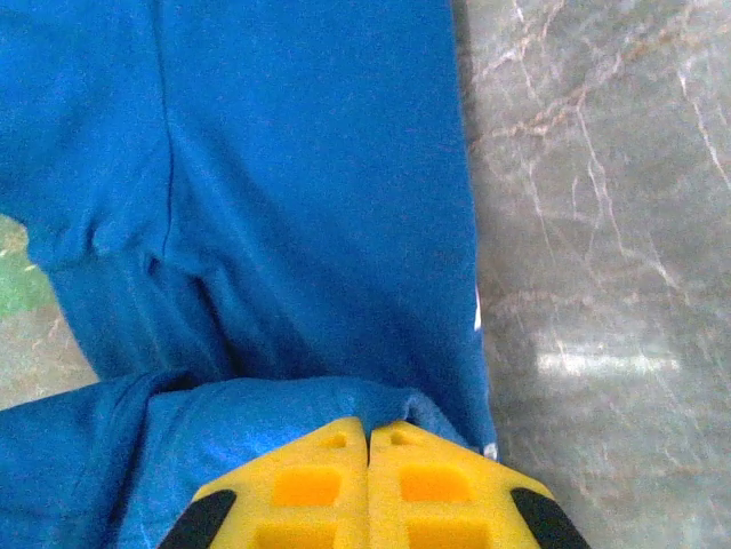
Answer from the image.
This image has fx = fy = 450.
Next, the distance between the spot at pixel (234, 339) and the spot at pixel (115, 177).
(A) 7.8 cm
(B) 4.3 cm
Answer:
(A)
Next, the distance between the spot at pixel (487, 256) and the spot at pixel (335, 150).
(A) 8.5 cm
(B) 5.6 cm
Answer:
(B)
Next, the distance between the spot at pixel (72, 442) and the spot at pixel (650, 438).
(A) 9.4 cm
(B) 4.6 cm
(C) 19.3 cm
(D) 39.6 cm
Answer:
(C)
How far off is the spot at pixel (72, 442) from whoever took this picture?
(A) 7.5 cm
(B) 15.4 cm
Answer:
(B)
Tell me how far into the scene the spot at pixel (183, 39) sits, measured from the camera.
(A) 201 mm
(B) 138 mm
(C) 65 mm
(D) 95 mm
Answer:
(B)
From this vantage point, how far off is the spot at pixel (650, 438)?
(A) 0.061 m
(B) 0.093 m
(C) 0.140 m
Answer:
(C)
